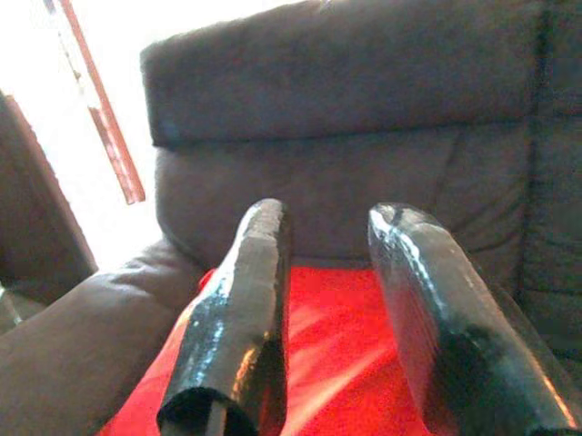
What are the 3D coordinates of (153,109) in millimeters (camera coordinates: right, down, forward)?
(-247, -187, 652)

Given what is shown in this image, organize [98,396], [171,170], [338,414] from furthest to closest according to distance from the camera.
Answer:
[171,170]
[98,396]
[338,414]

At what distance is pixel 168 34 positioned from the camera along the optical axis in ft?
2.047

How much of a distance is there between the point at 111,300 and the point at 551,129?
2.122 ft

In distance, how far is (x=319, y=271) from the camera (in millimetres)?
526

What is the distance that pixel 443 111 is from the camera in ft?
1.500

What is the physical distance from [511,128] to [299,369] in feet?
1.258

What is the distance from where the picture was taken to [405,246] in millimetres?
71

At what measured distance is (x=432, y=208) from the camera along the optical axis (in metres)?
0.475

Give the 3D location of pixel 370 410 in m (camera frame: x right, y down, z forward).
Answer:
(0.073, 0.179, 0.330)

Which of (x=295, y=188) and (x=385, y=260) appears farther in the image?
(x=295, y=188)

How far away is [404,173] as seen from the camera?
0.490 m

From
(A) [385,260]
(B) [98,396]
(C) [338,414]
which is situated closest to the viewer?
(A) [385,260]

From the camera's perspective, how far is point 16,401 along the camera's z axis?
1.316 ft

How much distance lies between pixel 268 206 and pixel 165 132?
62.4 centimetres

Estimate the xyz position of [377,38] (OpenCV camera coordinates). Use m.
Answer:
(0.111, -0.224, 0.463)

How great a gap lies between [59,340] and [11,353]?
52 mm

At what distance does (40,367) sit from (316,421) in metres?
0.348

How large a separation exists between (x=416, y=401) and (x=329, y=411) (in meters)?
0.297

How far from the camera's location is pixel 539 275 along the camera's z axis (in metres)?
0.442

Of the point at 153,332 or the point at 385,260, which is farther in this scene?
the point at 153,332

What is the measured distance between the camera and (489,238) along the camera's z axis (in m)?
0.455

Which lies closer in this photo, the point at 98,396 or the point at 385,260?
the point at 385,260
